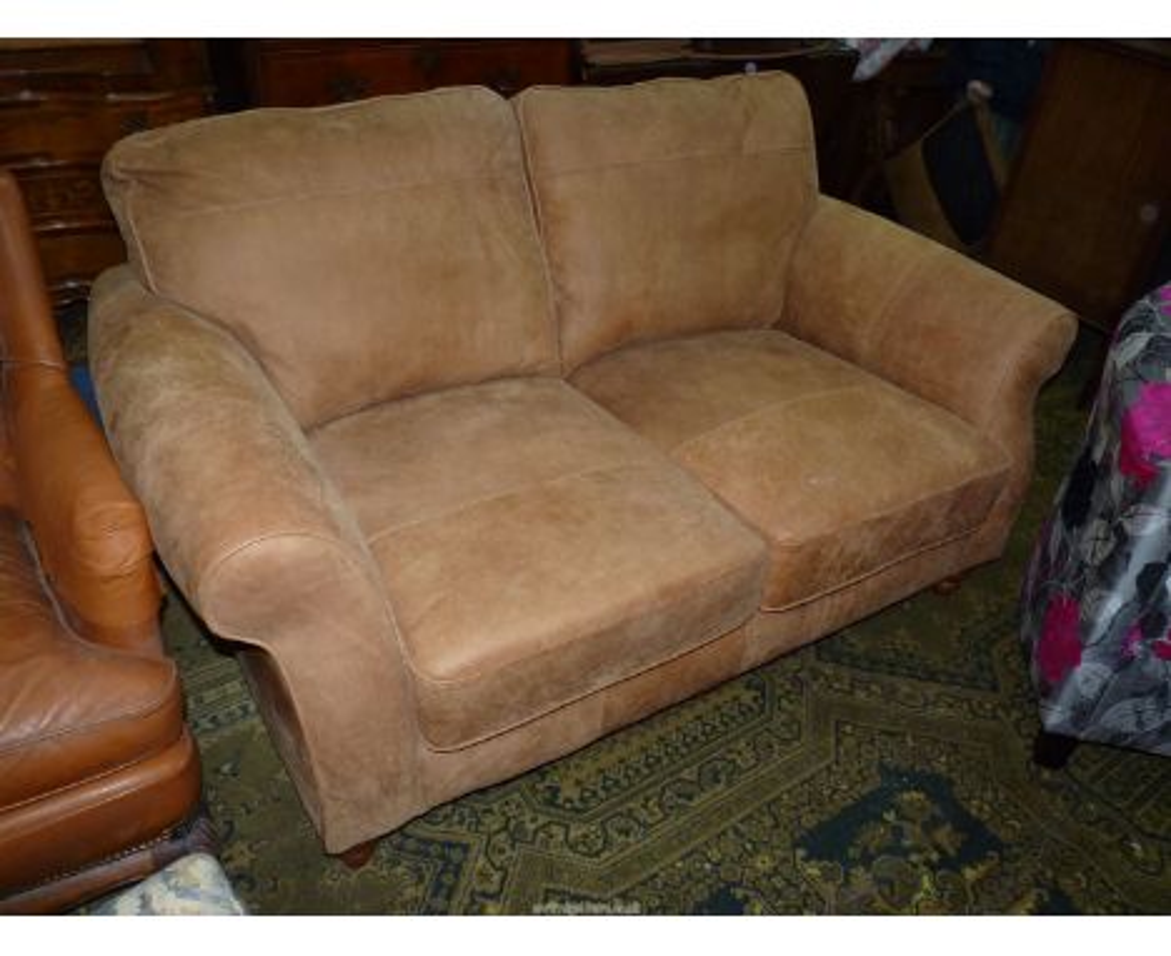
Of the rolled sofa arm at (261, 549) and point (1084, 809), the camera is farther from point (1084, 809).
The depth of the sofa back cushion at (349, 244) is two hundred six centimetres.
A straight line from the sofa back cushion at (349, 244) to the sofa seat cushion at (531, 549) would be fifty-six centimetres long.
